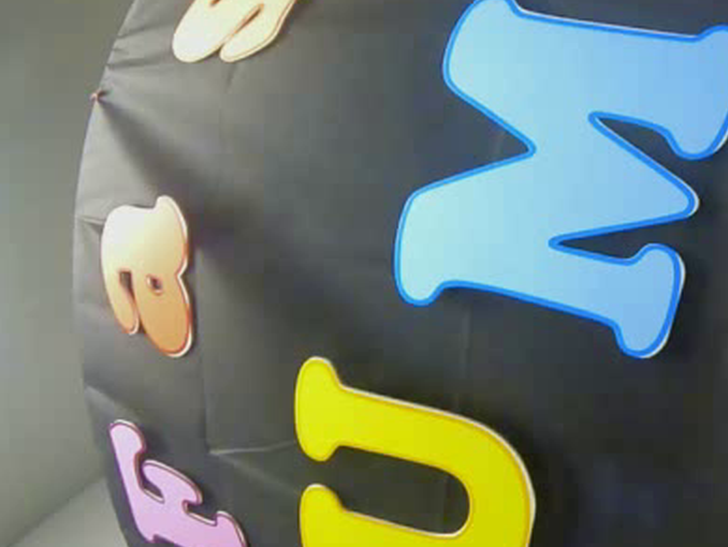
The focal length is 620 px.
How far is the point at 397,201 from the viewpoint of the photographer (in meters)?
0.62

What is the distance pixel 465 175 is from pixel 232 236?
32.7 cm

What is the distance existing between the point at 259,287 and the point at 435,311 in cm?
24.8

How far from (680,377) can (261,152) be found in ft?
1.84

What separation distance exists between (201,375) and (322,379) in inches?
9.26

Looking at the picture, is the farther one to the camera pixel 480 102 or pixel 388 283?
pixel 388 283

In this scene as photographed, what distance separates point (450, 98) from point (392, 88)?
0.233 ft

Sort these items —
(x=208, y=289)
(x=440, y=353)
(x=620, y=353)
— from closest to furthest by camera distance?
(x=620, y=353) < (x=440, y=353) < (x=208, y=289)

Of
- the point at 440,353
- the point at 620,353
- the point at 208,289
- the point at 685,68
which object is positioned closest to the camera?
the point at 685,68

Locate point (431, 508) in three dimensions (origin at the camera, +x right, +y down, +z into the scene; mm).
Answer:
(65, 305, 657)

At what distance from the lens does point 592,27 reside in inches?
19.34

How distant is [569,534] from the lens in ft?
1.83

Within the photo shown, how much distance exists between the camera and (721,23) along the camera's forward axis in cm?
42.6

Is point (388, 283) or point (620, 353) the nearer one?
point (620, 353)

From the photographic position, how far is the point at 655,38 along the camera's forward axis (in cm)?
46.0

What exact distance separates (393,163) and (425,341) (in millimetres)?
210

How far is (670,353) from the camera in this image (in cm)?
47.9

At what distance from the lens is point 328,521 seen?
0.74m

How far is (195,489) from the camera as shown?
2.938ft

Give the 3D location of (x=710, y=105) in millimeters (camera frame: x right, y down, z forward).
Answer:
(268, -178, 439)

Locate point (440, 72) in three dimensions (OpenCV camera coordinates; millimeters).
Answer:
(52, -228, 584)

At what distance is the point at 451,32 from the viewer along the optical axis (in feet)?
1.88

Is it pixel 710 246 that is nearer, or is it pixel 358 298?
pixel 710 246
